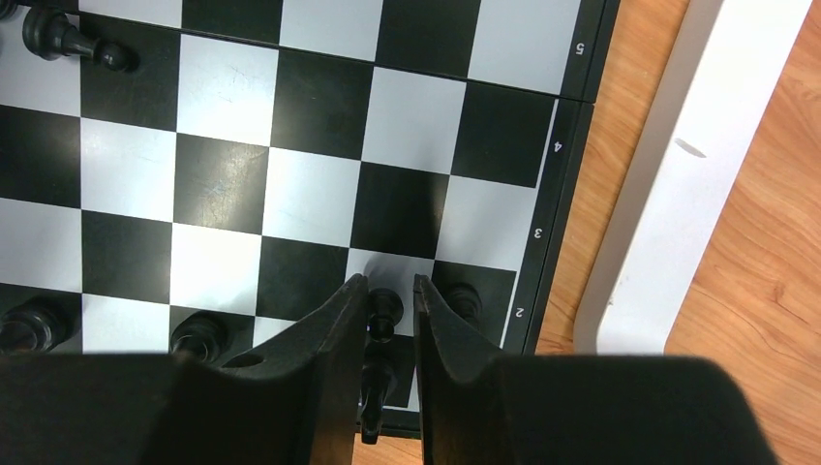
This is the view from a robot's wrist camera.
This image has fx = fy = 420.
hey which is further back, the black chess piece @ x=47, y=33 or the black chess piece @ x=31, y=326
black chess piece @ x=31, y=326
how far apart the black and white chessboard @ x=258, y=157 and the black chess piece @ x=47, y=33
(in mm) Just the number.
67
